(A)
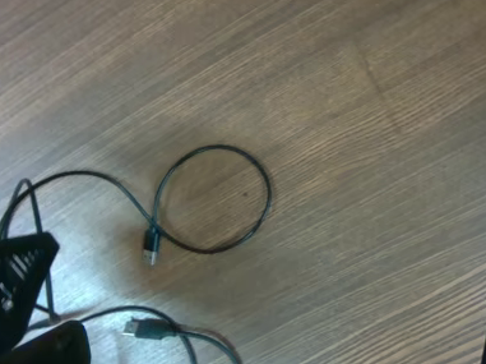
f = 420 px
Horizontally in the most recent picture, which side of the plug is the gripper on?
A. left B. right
B.
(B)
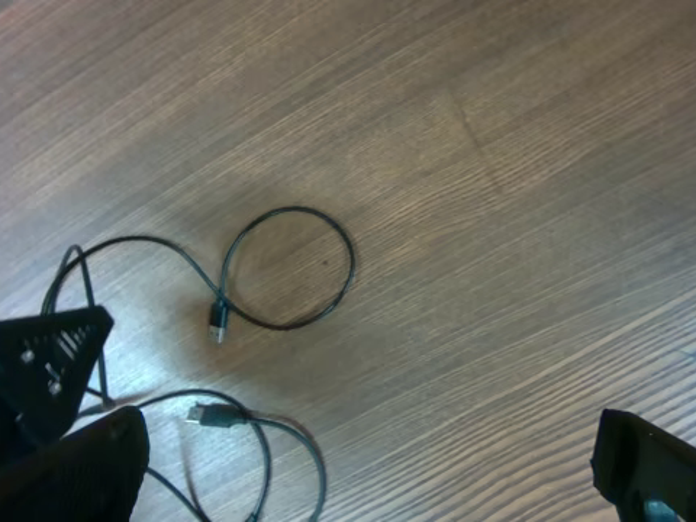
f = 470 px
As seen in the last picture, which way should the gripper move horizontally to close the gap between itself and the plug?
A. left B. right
A.
